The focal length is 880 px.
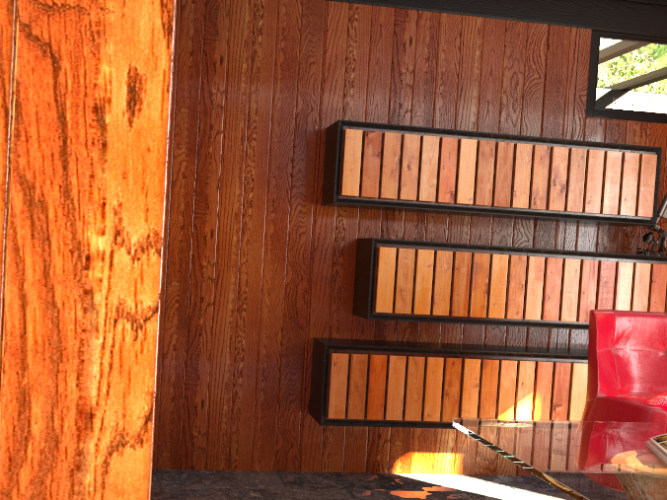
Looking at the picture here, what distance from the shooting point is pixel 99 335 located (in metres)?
0.87

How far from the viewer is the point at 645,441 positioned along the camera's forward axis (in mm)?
2506

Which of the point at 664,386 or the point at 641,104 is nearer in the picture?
the point at 664,386

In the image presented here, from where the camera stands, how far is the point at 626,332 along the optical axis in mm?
3606

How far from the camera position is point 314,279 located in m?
4.42

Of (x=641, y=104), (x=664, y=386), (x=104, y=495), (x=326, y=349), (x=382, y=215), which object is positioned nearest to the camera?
(x=104, y=495)

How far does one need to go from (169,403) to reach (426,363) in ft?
4.20

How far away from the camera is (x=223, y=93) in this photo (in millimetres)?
4317

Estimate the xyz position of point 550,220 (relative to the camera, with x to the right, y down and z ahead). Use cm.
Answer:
(111, -15, 457)

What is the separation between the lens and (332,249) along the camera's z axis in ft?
14.5

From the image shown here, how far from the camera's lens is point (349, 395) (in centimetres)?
413

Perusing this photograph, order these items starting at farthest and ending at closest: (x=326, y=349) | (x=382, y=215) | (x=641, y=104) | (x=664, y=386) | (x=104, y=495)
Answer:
(x=641, y=104)
(x=382, y=215)
(x=326, y=349)
(x=664, y=386)
(x=104, y=495)

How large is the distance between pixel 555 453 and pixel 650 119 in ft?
9.94

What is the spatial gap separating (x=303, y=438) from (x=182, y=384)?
0.68m

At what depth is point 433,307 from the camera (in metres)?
4.21

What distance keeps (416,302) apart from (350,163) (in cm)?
73

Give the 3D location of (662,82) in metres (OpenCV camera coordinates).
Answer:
(1.76, -0.90, 4.83)

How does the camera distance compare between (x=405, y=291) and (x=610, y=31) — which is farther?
(x=610, y=31)

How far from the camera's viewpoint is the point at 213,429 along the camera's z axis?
4316mm

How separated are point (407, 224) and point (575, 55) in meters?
1.26

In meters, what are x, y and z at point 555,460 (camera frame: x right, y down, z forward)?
(0.55, 0.52, 2.18)

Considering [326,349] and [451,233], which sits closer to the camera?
[326,349]

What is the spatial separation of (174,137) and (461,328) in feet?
5.78
